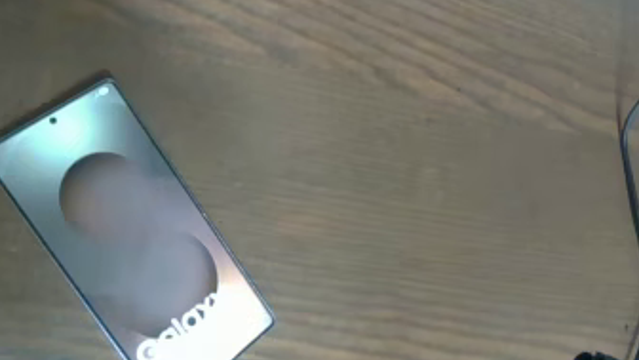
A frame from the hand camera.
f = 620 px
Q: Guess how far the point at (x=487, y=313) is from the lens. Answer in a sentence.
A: That's 44.2 cm.
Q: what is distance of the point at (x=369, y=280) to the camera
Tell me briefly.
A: Maybe 39.6 cm.
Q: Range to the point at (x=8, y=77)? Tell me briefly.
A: Depth: 30.4 cm.
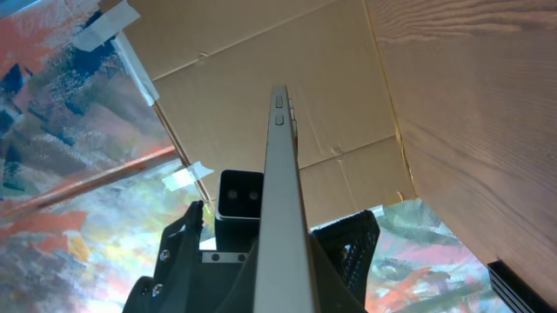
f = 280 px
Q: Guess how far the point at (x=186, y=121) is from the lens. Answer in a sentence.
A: That's 77.4 cm.
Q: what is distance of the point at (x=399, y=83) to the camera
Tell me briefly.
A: Maybe 65.1 cm.
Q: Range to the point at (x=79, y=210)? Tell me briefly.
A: Depth: 87.6 cm.
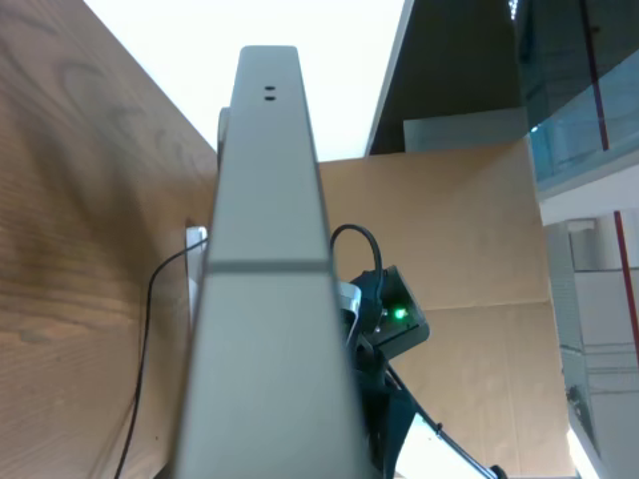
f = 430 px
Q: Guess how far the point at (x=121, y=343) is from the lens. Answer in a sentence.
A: That's 46.9 cm.
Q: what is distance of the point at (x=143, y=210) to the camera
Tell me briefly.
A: Maybe 55.6 cm.
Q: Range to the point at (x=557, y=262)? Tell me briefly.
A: Depth: 346.1 cm.
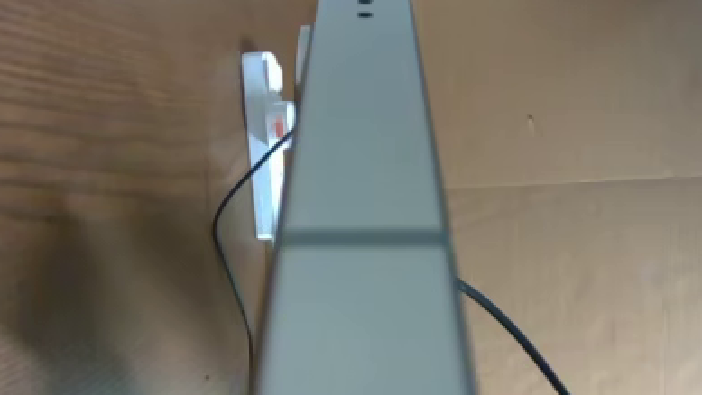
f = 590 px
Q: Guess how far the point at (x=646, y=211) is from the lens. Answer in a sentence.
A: That's 98.3 cm.
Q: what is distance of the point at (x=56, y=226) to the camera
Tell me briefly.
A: Maybe 32.7 cm.
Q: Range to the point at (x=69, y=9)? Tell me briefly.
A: Depth: 34.9 cm.
